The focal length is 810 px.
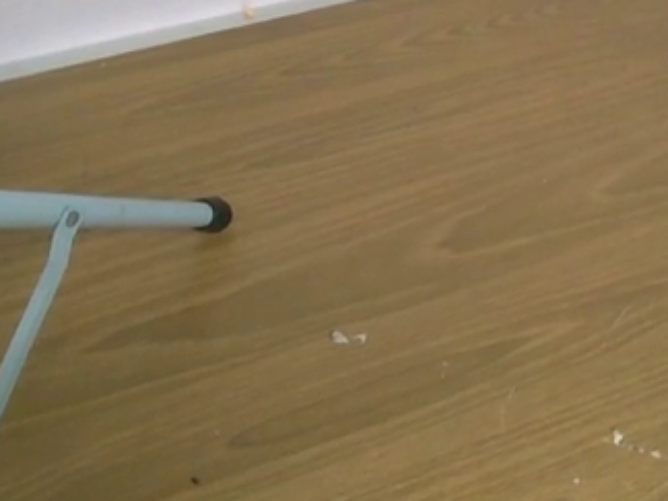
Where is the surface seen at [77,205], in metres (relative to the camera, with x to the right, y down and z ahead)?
(-0.096, -0.017, 0.306)

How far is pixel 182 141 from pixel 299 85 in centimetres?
8.8

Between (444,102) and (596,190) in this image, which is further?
(444,102)

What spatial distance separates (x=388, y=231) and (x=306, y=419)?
120 mm

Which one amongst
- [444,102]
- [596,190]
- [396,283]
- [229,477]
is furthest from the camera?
[444,102]

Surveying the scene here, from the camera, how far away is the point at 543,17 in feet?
1.903

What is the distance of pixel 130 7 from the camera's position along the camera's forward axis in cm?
55.4

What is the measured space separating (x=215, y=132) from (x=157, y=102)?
48mm

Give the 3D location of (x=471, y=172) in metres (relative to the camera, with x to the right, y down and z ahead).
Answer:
(0.083, -0.048, 0.485)

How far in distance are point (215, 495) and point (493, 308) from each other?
16.7 centimetres

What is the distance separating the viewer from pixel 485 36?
0.564 metres

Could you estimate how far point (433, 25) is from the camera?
56.9 centimetres

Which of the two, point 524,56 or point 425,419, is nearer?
point 425,419

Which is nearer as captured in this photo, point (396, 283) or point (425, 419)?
point (425, 419)

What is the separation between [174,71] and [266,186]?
0.120 meters

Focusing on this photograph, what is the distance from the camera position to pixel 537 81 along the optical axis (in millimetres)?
536

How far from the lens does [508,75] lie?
21.19 inches

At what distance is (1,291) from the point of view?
0.425 meters

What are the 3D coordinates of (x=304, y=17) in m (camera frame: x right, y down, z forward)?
(-0.021, -0.168, 0.569)

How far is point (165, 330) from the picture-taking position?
0.414 meters

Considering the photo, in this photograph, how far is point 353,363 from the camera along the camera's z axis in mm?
406

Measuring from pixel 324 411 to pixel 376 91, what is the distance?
0.739 feet

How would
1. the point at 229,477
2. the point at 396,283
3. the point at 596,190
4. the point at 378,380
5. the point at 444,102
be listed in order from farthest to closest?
1. the point at 444,102
2. the point at 596,190
3. the point at 396,283
4. the point at 378,380
5. the point at 229,477
